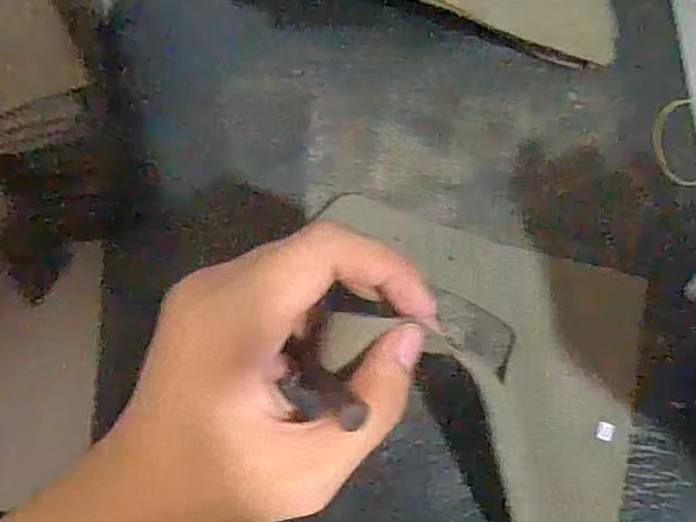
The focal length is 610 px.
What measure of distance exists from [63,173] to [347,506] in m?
0.184

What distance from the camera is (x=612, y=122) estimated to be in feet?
0.999

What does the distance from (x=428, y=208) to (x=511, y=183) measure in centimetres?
4.4

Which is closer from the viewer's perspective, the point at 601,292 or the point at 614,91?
the point at 601,292

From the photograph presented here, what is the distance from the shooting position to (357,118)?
309mm

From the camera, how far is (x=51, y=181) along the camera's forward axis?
0.853ft

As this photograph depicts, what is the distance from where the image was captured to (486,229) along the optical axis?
28.8 cm

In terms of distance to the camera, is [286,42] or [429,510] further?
[286,42]

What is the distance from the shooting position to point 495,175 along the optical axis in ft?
0.978

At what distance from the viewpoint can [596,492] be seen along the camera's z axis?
0.251 m

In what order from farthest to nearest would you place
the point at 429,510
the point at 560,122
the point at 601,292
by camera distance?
the point at 560,122 → the point at 601,292 → the point at 429,510

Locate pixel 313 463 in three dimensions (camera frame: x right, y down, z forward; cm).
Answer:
(-1.1, 6.6, 19.5)

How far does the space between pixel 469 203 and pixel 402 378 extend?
0.120m

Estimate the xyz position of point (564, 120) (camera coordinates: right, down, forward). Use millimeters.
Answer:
(111, -71, 306)

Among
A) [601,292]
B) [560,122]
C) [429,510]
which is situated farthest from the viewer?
[560,122]

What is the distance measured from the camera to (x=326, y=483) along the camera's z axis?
0.198m

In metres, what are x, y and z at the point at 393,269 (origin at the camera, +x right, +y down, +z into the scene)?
(0.016, 0.003, 0.198)

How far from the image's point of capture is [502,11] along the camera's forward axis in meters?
0.306

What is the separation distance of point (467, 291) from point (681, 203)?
0.117m

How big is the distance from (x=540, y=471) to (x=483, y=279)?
0.290ft

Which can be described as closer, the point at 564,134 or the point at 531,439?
the point at 531,439

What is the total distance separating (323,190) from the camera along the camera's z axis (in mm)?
295

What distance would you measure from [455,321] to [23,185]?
19.1 cm
